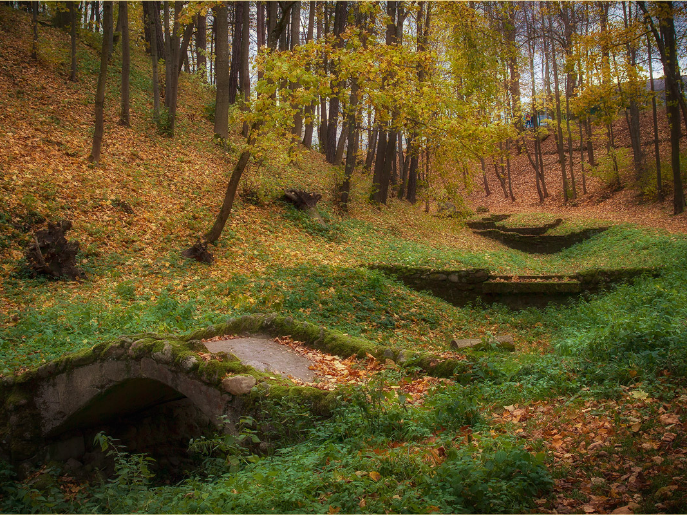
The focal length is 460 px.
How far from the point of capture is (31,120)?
1293 centimetres

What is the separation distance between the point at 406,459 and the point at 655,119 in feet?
66.0

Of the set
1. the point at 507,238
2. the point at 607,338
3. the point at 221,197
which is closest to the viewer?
the point at 607,338

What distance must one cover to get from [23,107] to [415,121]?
11.5 meters

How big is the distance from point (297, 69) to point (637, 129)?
820 inches

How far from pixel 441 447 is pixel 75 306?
6842mm

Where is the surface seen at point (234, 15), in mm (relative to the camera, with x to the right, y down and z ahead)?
(-6835, -15092, 28308)

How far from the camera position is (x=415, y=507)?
3.01 meters

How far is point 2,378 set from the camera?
5.88 meters

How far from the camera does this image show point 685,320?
618 cm

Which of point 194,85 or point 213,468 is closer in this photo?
point 213,468

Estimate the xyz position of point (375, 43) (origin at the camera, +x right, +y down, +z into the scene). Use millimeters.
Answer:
(783, -5387, 11566)

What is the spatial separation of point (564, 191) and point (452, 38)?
16832mm

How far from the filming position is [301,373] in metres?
5.94

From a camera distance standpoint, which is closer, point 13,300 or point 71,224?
point 13,300

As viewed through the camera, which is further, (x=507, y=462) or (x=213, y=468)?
(x=213, y=468)

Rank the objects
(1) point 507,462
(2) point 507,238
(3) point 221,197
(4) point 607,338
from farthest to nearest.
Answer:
(2) point 507,238
(3) point 221,197
(4) point 607,338
(1) point 507,462

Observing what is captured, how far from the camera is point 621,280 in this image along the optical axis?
1112 cm

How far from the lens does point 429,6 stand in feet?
59.1

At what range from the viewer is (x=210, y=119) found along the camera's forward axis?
2018 centimetres

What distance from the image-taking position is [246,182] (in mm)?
15153

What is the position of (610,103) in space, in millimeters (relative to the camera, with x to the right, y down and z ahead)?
(10874, -6304, 19130)

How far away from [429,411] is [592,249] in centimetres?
1548
